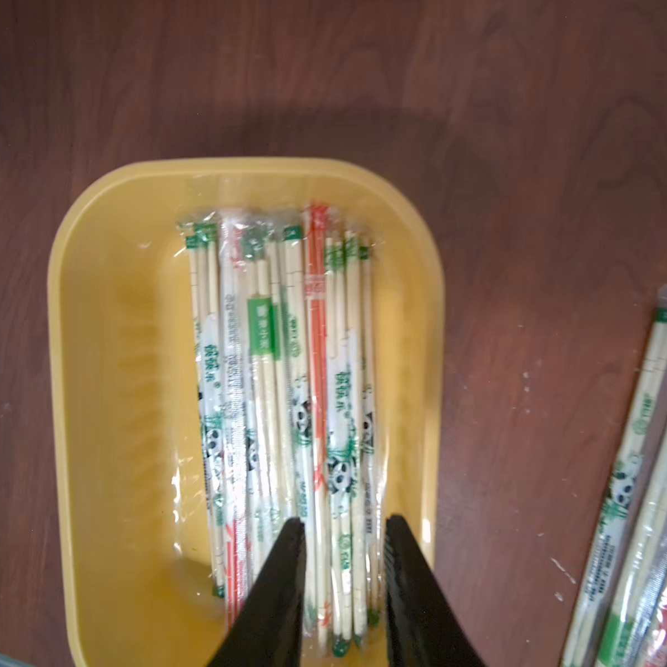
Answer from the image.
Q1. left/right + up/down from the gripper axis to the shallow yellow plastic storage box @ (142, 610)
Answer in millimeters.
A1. 115 mm left and 129 mm down.

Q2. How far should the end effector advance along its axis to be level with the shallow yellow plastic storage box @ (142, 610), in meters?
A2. 0.054 m.

